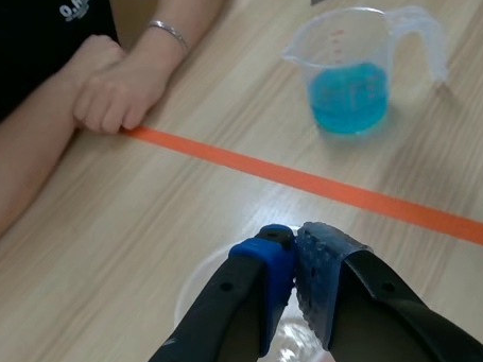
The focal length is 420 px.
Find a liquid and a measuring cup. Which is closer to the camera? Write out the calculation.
Liquid: at (347, 95), depth ≈ 36.2 cm
Measuring cup: at (342, 49), depth ≈ 41.3 cm
Comparison: 36.2 < 41.3
Closer: liquid
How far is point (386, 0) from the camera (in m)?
0.534
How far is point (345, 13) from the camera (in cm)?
38.6
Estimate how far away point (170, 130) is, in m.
0.491
